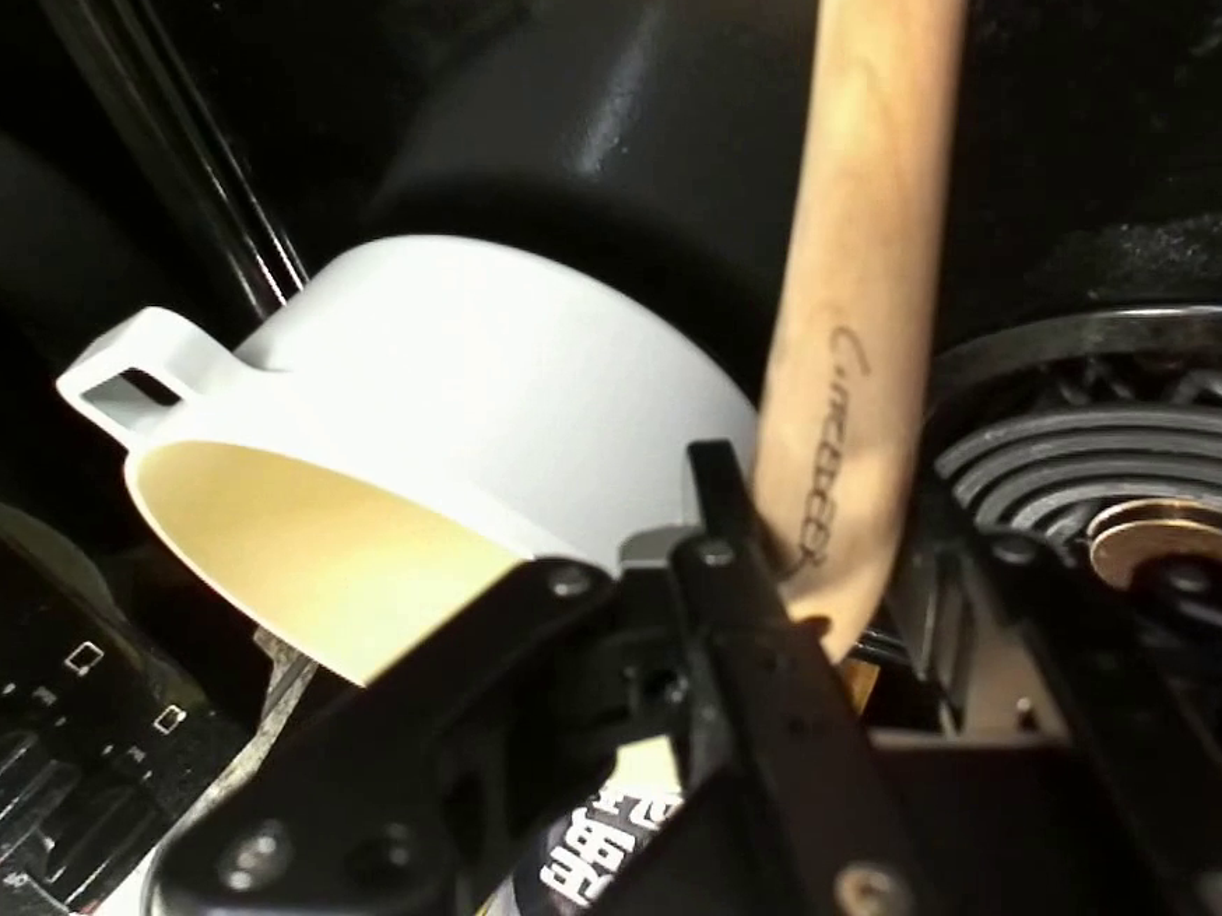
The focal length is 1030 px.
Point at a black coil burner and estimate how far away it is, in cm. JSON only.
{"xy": [1208, 442], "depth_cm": 30.4}
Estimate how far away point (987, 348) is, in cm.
32.3
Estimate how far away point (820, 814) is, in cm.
7.6
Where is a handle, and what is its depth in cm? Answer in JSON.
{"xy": [860, 281], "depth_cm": 14.0}
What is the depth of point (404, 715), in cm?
9.8
